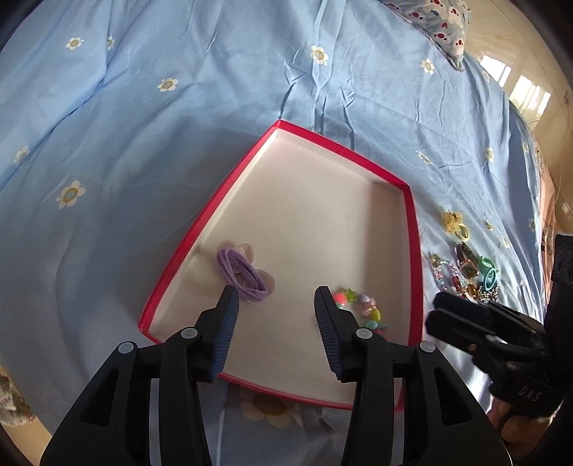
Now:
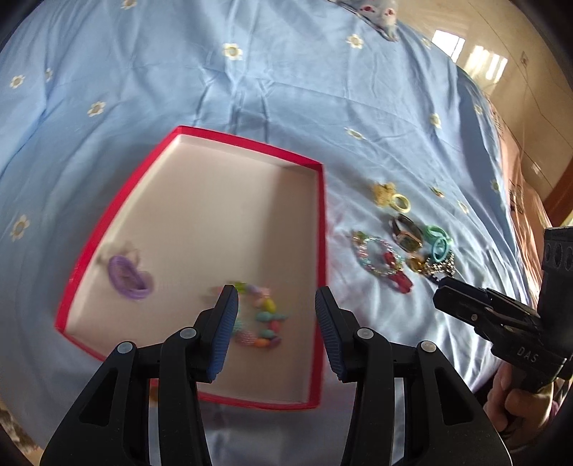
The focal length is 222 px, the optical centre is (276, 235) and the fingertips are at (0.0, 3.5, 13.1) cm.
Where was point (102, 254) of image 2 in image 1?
[201, 242]
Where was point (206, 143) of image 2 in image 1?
[304, 144]
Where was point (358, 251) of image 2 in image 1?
[434, 273]
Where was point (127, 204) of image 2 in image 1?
[230, 193]
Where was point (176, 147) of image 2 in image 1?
[273, 141]
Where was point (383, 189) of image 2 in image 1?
[452, 218]
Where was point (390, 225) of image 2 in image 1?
[455, 252]
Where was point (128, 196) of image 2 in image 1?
[233, 185]
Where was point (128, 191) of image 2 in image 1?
[234, 179]
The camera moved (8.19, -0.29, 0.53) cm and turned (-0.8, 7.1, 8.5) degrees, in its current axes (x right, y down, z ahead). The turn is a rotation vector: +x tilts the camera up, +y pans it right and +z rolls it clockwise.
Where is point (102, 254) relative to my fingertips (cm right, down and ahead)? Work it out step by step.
In image 1: (201, 242)
Lens distortion: too large to triangulate
Depth ≈ 16.0 cm
Right of the camera ≈ -16.3 cm
Down from the camera ≈ 1.7 cm
Offset = (right, down, depth) - fingertips = (-16.3, 1.7, 16.0) - (0.0, 3.5, 13.1) = (-16.3, -1.8, 2.9) cm
Between the fingers? no
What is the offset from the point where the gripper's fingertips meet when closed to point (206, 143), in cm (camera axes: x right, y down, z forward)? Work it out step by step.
In image 1: (304, 144)
Lens distortion: too large to triangulate
Depth ≈ 28.1 cm
Right of the camera ≈ -9.7 cm
Down from the camera ≈ -12.9 cm
Offset = (right, down, depth) - fingertips = (-9.7, -12.9, 28.1) - (0.0, 3.5, 13.1) = (-9.7, -16.4, 15.0) cm
Between the fingers? no
